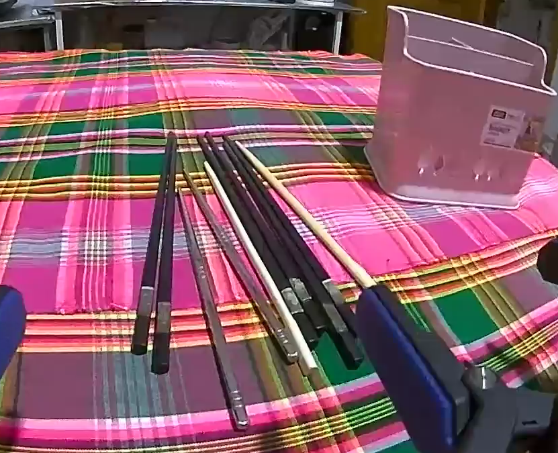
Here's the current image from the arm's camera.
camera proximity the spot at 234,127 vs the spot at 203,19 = the spot at 234,127
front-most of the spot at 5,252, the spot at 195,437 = the spot at 195,437
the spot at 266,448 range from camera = 15 cm
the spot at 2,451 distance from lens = 12 cm
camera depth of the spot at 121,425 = 15 cm
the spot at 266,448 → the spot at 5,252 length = 18 cm
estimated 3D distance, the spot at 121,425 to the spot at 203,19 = 167 cm
